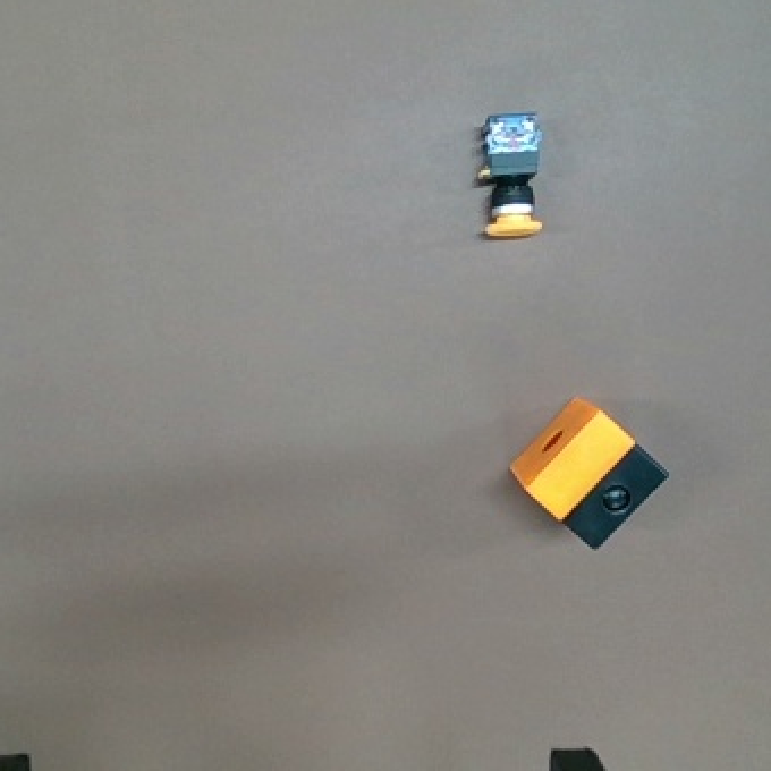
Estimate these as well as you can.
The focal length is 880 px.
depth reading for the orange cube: 23 inches
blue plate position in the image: not found
